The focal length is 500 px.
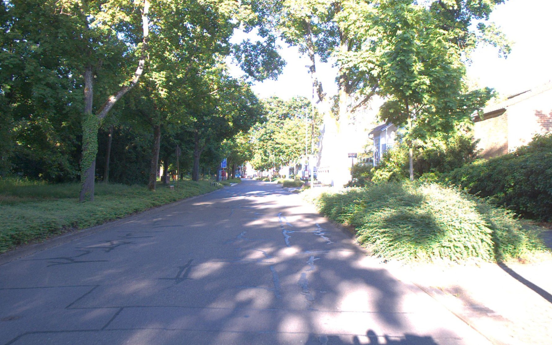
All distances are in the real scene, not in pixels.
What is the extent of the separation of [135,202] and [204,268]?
12.9m

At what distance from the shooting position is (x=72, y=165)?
39.1m

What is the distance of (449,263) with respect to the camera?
27.2 feet

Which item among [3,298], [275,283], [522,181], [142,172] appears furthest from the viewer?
[142,172]

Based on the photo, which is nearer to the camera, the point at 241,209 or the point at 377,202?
the point at 377,202

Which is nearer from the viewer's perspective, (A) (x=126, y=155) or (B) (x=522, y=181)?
(B) (x=522, y=181)

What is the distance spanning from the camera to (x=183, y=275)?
24.8 feet

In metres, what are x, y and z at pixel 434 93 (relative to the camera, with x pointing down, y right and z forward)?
(-2.02, 4.29, 13.50)

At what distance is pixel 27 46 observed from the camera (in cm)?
1575

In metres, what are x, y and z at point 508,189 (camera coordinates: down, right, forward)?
(0.47, 6.90, 14.80)

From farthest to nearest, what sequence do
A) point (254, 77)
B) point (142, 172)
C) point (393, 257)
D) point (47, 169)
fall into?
1. point (142, 172)
2. point (47, 169)
3. point (254, 77)
4. point (393, 257)

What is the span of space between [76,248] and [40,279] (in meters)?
3.65

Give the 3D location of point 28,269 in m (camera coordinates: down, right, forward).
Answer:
(1.57, -4.19, 8.48)

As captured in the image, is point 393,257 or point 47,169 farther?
point 47,169

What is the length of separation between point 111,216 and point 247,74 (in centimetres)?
1645

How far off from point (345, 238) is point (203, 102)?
78.8 feet

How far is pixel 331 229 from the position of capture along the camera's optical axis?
14731 millimetres

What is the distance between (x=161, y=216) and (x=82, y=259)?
1012 cm

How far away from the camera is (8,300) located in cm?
631

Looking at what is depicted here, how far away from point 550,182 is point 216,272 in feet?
30.7

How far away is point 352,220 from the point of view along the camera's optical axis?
13.6 meters

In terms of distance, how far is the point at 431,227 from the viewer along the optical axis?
29.1 feet

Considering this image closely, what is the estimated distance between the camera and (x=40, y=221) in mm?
11171
